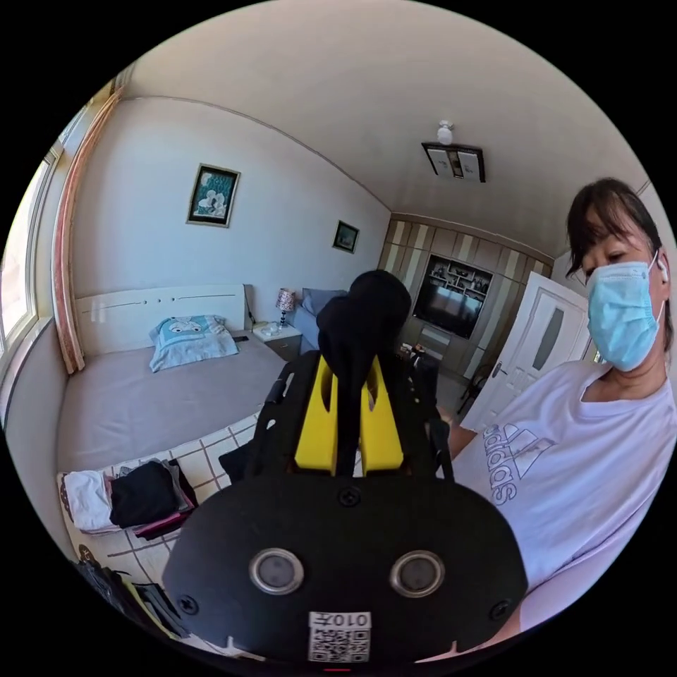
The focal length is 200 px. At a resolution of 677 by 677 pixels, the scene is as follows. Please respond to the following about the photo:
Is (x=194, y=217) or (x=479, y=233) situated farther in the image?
(x=479, y=233)

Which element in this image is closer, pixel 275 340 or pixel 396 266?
pixel 275 340

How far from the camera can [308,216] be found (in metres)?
2.343

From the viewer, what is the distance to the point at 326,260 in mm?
2966

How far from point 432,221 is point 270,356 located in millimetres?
3939

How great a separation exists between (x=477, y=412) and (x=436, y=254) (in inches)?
119.73

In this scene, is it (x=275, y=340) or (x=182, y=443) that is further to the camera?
(x=275, y=340)

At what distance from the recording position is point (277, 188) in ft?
5.979

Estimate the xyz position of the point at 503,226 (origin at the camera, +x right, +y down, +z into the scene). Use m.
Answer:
(2.720, -1.974, 2.285)

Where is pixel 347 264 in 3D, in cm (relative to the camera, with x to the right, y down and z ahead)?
(9.4, -143.6, 338.4)

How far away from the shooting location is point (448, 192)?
212.6 cm

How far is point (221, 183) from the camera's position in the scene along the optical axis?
4.387 feet

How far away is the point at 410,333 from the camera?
401.7 centimetres

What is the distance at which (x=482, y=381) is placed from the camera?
2.449m

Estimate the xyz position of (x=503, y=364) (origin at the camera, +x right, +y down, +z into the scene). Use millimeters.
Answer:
(1706, 210, 1679)

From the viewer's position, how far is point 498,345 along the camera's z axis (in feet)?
9.667

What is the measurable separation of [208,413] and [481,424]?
8.465ft

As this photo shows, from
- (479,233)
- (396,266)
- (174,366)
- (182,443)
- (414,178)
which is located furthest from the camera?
(396,266)

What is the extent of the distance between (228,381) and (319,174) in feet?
9.130

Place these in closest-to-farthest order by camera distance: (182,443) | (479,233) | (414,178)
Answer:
1. (182,443)
2. (414,178)
3. (479,233)

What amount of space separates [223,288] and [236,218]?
2.546 feet

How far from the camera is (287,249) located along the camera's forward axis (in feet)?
7.685

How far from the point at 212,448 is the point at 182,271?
1685 mm
